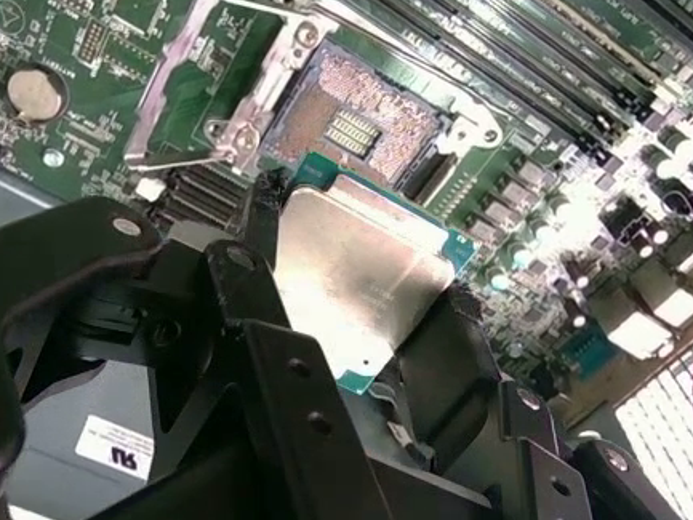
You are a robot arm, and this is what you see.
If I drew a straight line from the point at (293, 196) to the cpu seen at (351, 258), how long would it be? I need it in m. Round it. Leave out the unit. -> 0.02
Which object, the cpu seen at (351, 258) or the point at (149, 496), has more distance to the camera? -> cpu seen at (351, 258)
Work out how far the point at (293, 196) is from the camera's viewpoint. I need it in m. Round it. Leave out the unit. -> 0.14
